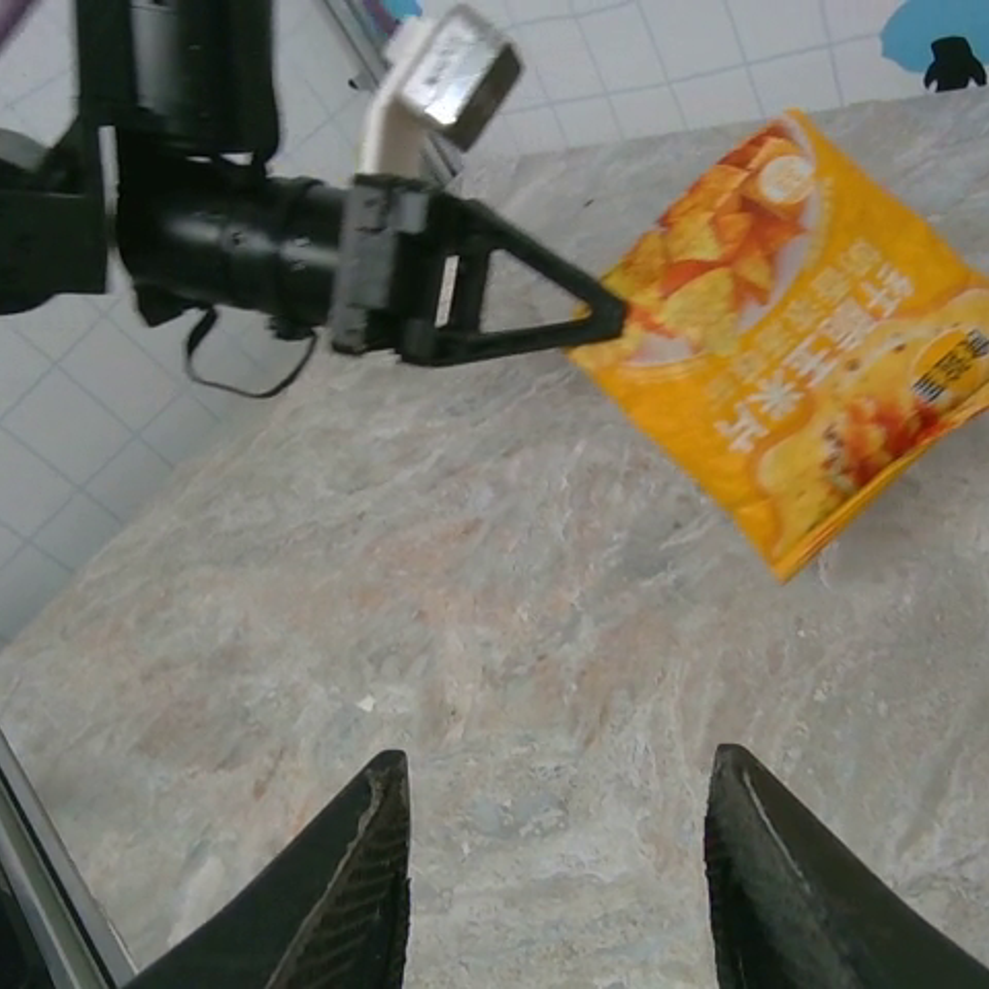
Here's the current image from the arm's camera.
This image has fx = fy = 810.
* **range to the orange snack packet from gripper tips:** 24.8 cm
